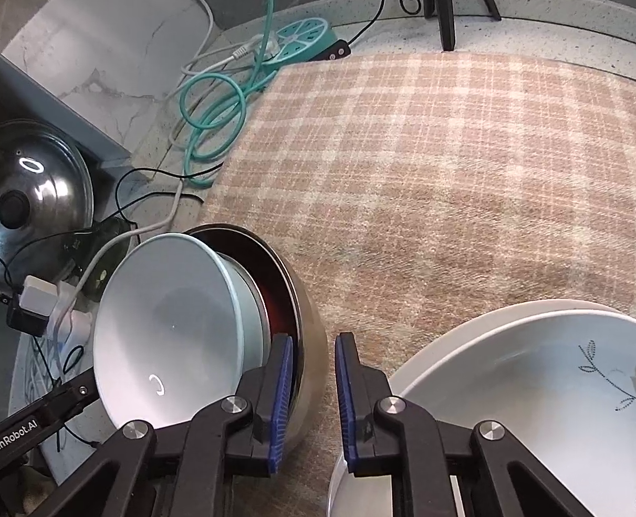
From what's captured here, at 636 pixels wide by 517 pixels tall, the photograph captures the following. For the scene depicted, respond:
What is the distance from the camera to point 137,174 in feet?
1.433

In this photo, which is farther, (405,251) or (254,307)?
(405,251)

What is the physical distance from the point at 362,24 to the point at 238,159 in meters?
0.290

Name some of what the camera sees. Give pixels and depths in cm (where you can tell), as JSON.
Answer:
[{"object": "pot lid", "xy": [17, 209]}, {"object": "plaid cloth", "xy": [495, 167], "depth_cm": 18.6}, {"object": "steel bowl", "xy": [309, 330]}]

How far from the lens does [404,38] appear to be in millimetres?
324

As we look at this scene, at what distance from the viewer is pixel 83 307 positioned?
15.74 inches

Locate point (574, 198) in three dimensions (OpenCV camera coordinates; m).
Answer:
(0.161, -0.038, 0.154)

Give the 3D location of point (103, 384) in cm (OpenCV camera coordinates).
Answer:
(-11.6, 6.8, 13.7)

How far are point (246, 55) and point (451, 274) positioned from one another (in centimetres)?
38.4

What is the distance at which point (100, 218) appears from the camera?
1.575ft

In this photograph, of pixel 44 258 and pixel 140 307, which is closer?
pixel 140 307

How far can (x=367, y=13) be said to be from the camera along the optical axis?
0.358 m

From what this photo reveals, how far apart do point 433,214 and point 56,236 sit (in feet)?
1.828

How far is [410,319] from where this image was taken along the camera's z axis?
18.0 cm

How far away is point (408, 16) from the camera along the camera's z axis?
0.337m

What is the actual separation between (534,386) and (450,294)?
0.075 m

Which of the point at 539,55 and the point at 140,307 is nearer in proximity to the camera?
the point at 140,307

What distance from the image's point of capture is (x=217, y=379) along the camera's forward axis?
0.465 ft
